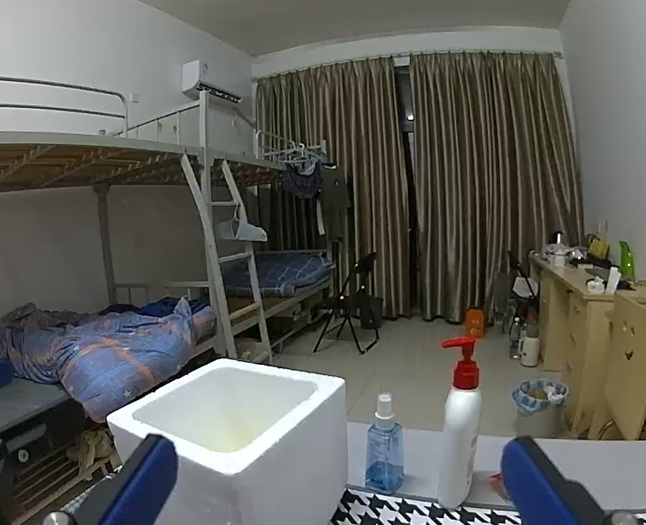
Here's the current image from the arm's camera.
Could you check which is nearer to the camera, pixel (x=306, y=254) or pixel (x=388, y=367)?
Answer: Pixel (x=388, y=367).
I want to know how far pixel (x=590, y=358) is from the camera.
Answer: 1.47 m.
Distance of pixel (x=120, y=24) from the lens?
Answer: 2.45 m.
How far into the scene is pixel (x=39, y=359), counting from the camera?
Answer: 1.41 m.
